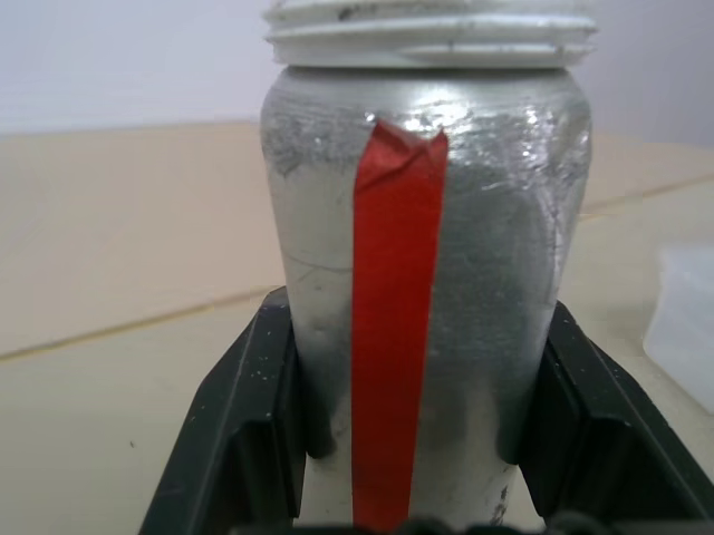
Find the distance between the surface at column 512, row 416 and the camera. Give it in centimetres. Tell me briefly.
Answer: 6.7 cm.
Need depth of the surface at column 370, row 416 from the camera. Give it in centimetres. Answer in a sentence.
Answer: Its depth is about 6.2 cm.
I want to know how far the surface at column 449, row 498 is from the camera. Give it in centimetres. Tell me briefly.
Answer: Roughly 7.1 cm from the viewpoint.
